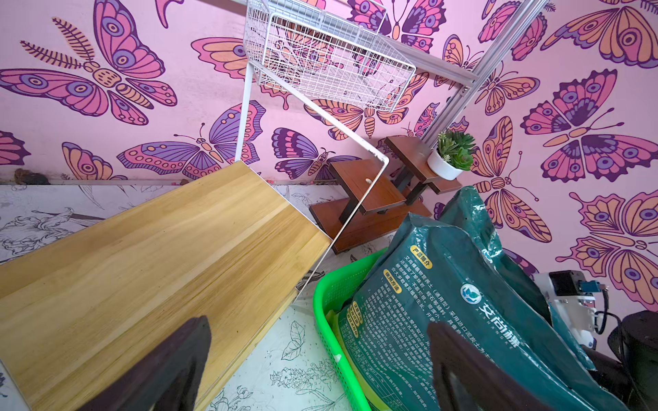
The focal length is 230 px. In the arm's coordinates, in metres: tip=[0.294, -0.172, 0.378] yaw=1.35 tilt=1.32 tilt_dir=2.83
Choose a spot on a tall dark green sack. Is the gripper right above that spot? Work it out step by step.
Tall dark green sack: at (437, 277)
Going straight down, the gripper lands at: (254, 404)
Error right in the picture ≈ 0.173 m
Error up in the picture ≈ 0.103 m
Picture right, in the arm's axes = (cos(yaw), sin(yaw)) = (cos(1.35), sin(1.35)) = (0.219, 0.976)
Picture up, in the arm's axes = (-sin(yaw), cos(yaw)) = (-0.976, 0.219)
Move = error right × picture right + error up × picture up = 0.173 × (0.219, 0.976) + 0.103 × (-0.976, 0.219) = (-0.063, 0.191) m
New position = tip + move = (0.294, -0.172) + (-0.063, 0.191) = (0.231, 0.019) m
Distance to move = √((-0.063)² + 0.191²) = 0.201 m
Lined up (within 0.02 m)? 0.201 ≥ 0.02, so no
